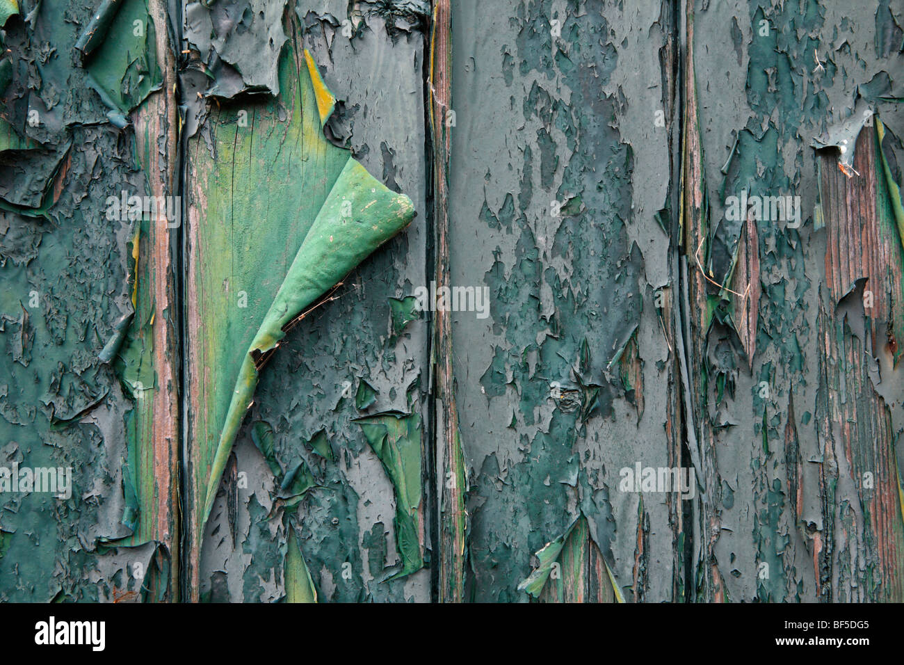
1. Please estimate the real-world length of the green paint flake at (313, 261), taking its longest visible dimension. Tell me briefly.
Probably 17.5 cm.
2. Jaw opening for the green paint flake at (313, 261)? Answer in a sentence.
I'd estimate 5.6 cm.
